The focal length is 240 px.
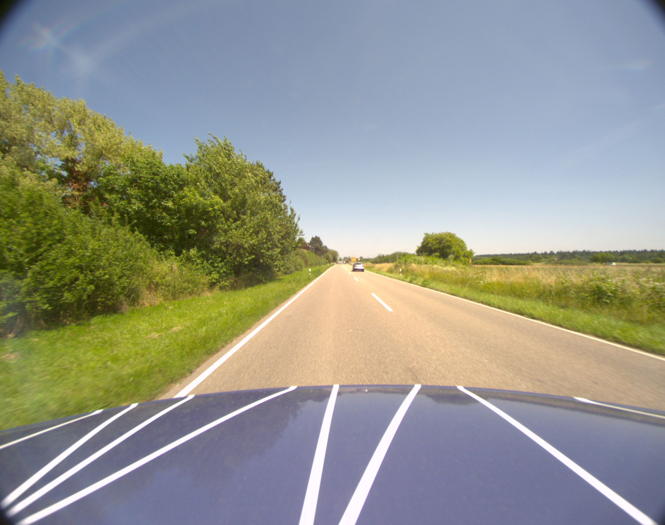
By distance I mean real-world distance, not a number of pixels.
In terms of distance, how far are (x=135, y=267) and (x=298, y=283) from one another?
963 centimetres

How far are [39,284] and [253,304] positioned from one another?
214 inches

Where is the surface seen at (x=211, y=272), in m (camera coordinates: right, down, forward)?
(-7.17, 0.59, 14.43)

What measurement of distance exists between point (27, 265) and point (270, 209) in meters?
15.2

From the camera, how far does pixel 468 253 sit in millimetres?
32419

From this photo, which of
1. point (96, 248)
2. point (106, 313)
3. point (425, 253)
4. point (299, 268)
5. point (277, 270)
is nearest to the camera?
point (96, 248)

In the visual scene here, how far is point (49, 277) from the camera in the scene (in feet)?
21.0

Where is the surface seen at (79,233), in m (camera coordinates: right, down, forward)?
(-7.30, -0.83, 7.11)

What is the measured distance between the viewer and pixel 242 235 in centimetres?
1474

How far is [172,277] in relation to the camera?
12.1m

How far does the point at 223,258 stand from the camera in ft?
50.5

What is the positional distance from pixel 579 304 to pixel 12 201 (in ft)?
54.4

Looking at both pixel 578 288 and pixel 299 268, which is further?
pixel 299 268

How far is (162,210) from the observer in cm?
1255

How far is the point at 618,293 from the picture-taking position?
20.6 ft

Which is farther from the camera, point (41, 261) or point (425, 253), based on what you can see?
point (425, 253)

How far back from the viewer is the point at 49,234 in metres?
6.28

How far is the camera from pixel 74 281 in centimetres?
644

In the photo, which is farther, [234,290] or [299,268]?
[299,268]

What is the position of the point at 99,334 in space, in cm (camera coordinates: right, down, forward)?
(-617, 190, 649)

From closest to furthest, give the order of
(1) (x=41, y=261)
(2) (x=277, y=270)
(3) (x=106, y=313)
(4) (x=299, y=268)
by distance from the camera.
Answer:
1. (1) (x=41, y=261)
2. (3) (x=106, y=313)
3. (2) (x=277, y=270)
4. (4) (x=299, y=268)

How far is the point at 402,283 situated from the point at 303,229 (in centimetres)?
1077

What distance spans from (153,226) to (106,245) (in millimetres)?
5359
